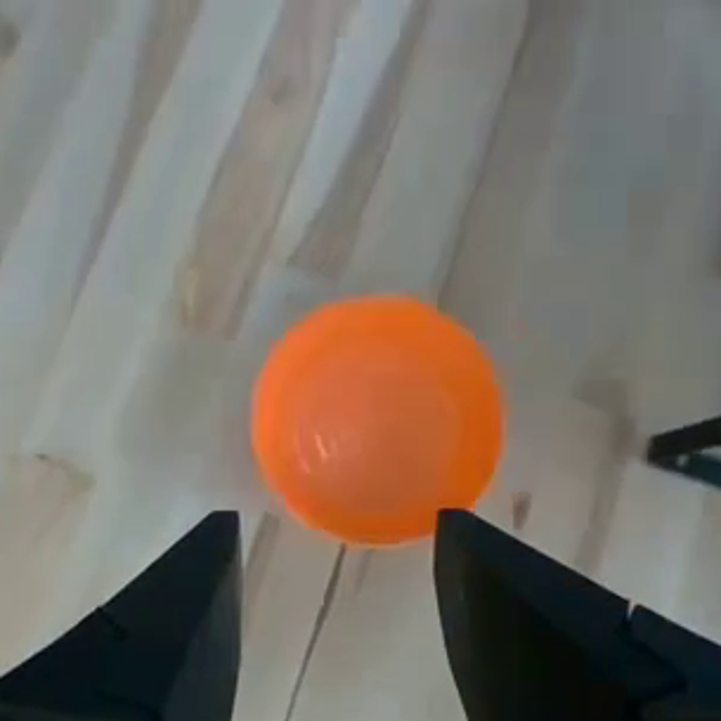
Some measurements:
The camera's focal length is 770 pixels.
1. Any idea how wide the orange bowl near (374, 414) is?
My estimate is 5.0 in.
2. What's the depth to the orange bowl near (374, 414)?
Looks like 16.0 in.
